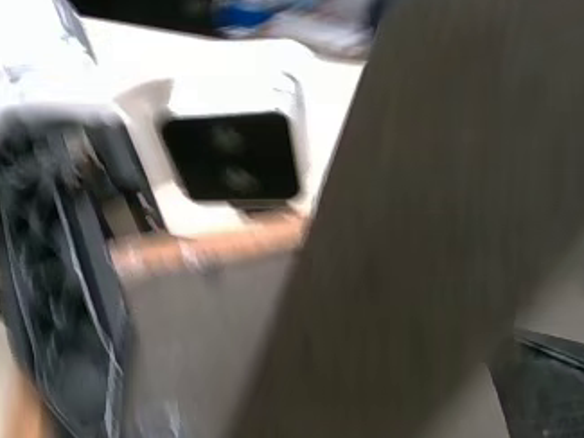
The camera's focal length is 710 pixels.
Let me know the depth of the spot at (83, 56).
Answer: 24.7 cm.
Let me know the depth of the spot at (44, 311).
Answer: 16.9 cm.
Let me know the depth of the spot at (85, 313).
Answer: 16.8 cm.
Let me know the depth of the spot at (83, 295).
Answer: 17.0 cm.
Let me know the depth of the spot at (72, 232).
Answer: 18.2 cm.
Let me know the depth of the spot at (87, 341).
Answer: 16.5 cm.
